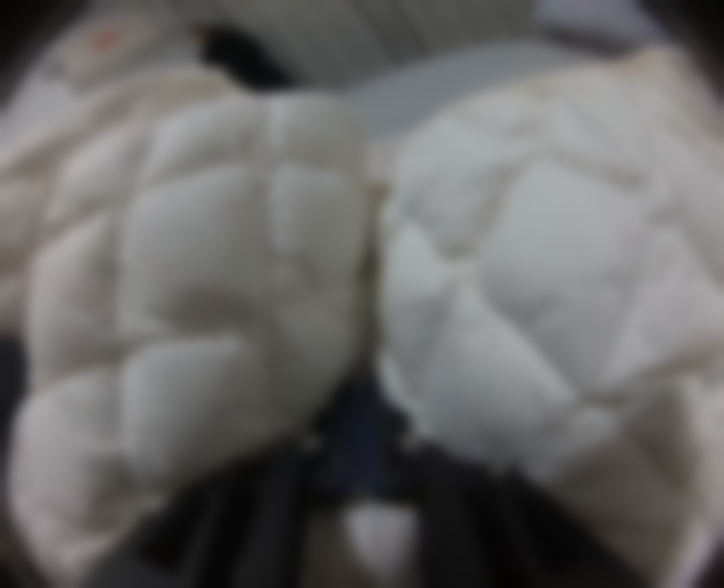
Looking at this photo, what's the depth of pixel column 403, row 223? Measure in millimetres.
89
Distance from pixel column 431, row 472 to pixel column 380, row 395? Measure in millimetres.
37
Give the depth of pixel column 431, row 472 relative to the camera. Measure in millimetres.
60
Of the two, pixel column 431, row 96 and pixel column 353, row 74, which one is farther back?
pixel column 353, row 74
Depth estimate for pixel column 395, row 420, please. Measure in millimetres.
84
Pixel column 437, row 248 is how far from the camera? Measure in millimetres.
75
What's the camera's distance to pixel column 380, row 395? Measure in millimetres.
94
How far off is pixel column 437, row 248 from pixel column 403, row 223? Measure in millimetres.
20
